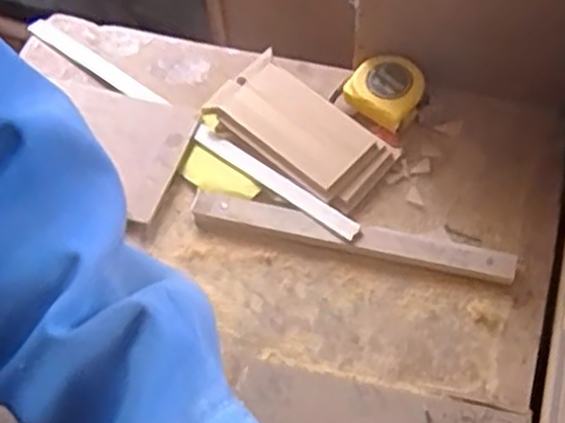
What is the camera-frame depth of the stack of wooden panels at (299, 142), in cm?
56.4
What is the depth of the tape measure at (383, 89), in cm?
58.4
